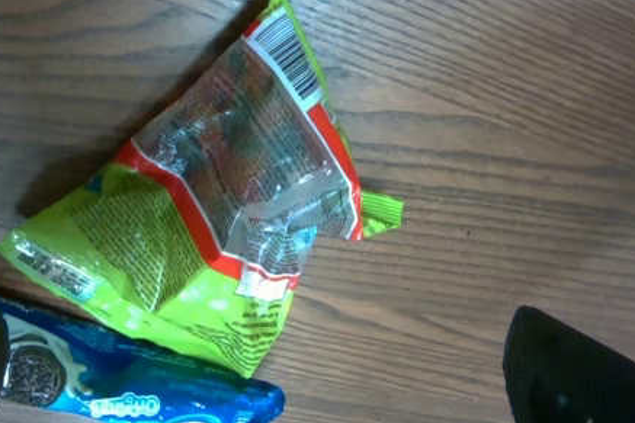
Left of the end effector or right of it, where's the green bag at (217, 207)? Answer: Going by the photo, left.
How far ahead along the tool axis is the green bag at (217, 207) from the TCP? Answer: Still 98 millimeters.
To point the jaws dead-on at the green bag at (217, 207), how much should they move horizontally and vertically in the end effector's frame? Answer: You'd move 13 millimeters left and 29 millimeters down.
